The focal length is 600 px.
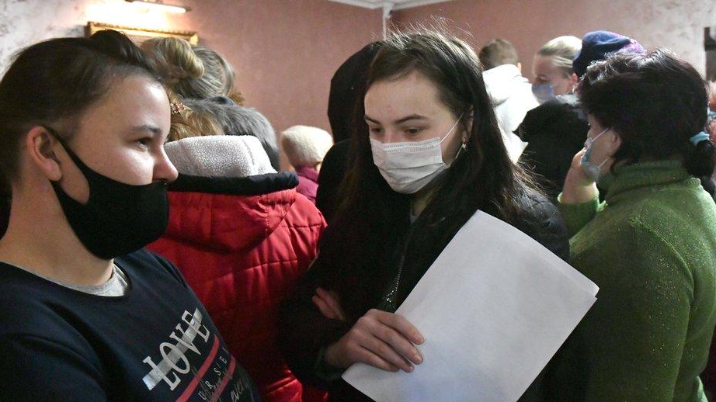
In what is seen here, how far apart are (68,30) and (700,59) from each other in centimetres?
457

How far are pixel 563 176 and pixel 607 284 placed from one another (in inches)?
32.0

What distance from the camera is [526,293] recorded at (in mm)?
940

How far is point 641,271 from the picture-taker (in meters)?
1.15

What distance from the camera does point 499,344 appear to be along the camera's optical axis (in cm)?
92

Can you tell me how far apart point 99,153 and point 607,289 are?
3.10ft

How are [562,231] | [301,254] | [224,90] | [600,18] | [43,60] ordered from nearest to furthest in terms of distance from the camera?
[43,60]
[562,231]
[301,254]
[224,90]
[600,18]

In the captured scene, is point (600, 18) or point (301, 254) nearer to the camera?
point (301, 254)

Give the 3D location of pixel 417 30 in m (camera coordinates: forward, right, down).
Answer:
(1.21, 0.12, -0.34)

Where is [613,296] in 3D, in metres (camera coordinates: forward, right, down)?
(1.17, 0.49, 0.18)

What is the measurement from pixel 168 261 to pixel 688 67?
3.68 feet

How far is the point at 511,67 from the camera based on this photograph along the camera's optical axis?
8.04 ft

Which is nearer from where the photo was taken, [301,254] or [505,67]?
[301,254]

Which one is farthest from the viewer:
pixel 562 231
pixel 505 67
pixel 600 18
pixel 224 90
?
pixel 600 18

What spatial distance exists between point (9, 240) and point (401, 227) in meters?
0.68

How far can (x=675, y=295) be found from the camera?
1.14 m

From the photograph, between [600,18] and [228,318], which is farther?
[600,18]

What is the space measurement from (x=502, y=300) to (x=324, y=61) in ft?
16.6

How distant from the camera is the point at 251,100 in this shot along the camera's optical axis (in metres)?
5.13

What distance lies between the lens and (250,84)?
5111 millimetres

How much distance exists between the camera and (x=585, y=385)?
1.18 meters

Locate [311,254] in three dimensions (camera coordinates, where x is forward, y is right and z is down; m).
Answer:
(1.33, -0.10, 0.12)

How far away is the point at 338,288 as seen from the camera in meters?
1.16
